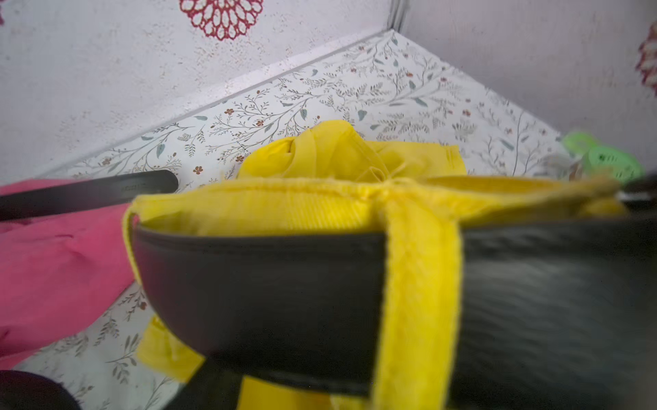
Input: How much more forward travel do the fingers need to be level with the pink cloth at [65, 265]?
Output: About 141 millimetres
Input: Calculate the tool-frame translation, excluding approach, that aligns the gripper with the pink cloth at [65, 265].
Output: 282 millimetres to the left, then 90 millimetres down
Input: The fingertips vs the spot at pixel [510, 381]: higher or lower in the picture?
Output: Higher
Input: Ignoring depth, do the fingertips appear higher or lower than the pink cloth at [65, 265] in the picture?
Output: Lower
